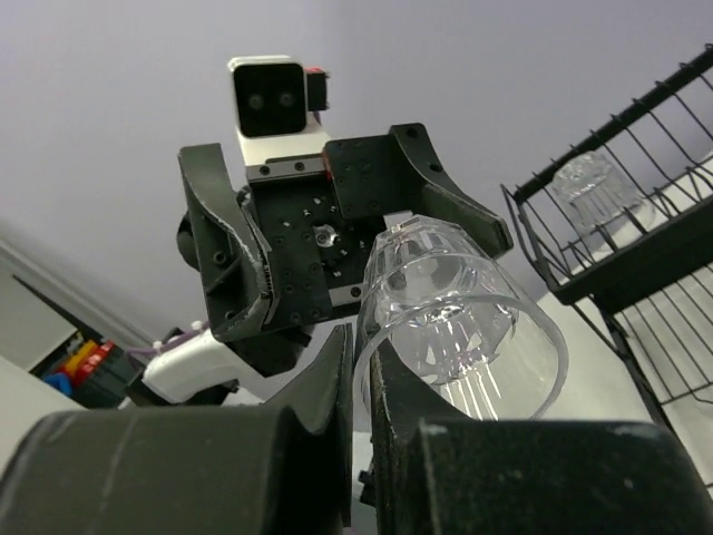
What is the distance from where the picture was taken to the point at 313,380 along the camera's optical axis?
0.094m

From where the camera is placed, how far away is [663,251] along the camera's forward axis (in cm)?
29.2

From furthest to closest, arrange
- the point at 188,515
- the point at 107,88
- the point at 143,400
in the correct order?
the point at 107,88, the point at 143,400, the point at 188,515

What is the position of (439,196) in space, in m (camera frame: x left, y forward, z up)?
(-0.036, 0.213, 0.038)

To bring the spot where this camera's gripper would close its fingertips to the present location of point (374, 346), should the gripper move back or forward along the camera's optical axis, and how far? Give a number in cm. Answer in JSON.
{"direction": "back", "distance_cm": 2.9}

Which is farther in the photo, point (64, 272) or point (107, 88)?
point (64, 272)

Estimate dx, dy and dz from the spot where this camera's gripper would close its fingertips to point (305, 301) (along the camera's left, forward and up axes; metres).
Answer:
(0.029, 0.077, 0.004)

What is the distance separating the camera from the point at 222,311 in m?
0.210

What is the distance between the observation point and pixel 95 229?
693 mm

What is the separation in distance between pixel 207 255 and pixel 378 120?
503mm

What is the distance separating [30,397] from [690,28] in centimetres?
318.3

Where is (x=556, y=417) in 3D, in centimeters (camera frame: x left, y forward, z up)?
(-1.5, 3.3, -1.1)

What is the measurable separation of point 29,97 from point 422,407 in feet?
2.574

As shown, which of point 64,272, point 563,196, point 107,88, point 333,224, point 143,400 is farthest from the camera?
point 64,272

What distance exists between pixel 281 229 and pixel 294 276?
0.097 feet

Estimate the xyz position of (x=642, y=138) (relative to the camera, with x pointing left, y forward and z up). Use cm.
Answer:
(-43.6, 68.2, 21.4)

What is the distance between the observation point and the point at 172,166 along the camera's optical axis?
0.664 metres

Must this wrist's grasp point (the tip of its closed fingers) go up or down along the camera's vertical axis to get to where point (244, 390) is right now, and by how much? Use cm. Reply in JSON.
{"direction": "down", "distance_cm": 12.6}

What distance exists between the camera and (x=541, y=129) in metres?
0.669

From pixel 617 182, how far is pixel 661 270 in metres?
0.227

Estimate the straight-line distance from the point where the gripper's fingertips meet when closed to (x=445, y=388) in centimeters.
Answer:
3.6

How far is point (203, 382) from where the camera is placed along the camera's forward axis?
0.457 m

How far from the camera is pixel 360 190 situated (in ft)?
0.818

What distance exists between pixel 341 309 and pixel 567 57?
60.4 centimetres

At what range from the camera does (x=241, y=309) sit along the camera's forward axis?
21.2 centimetres

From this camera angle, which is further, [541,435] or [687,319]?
[687,319]

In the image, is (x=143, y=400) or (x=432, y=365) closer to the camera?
(x=432, y=365)
